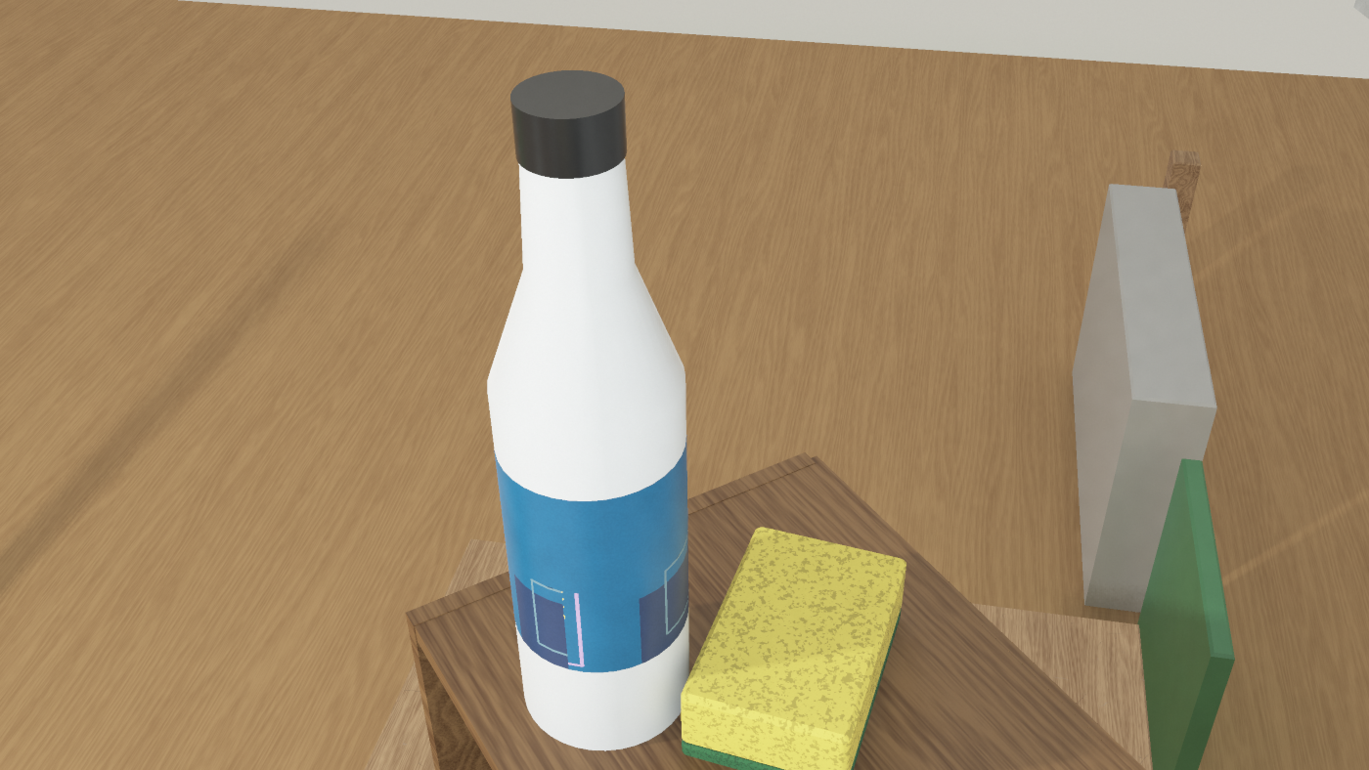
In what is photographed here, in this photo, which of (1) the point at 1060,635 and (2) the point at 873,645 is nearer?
(2) the point at 873,645

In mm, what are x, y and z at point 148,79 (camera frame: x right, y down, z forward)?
(-1659, -945, 4256)

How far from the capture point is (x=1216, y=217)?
350.9 cm

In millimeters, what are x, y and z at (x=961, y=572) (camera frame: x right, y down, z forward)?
(504, 340, 2499)

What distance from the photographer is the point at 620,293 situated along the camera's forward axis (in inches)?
15.16

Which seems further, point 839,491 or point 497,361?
point 839,491

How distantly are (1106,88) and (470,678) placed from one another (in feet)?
13.107

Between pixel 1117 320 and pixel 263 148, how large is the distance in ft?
8.211

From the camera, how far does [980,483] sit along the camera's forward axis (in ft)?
8.842

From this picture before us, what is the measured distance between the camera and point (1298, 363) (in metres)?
2.999

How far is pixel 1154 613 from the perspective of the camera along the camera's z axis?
220.0 cm

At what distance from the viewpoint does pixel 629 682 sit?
0.457m

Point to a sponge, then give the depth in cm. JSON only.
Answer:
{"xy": [793, 656], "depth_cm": 46.8}

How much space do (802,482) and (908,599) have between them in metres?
0.079

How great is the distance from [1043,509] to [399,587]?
121.8cm

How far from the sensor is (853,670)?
46.3cm

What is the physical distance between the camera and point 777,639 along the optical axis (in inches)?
18.68

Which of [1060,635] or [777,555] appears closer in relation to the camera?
[777,555]
